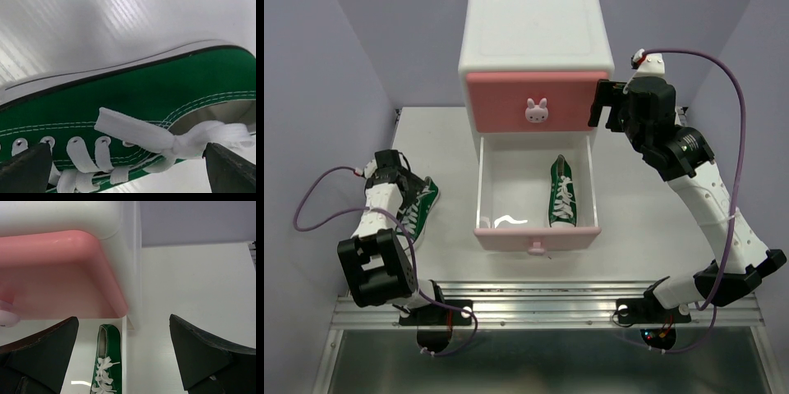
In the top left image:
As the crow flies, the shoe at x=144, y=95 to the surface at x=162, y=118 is 18mm.
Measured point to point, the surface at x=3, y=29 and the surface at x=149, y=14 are 97mm apart.
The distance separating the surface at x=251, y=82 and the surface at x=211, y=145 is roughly 49mm.
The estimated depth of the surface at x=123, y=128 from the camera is 138mm.
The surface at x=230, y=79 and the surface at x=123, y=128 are 73mm apart.
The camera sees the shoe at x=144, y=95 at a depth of 170mm.
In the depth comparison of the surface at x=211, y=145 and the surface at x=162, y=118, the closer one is the surface at x=211, y=145.
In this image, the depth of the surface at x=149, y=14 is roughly 198mm.
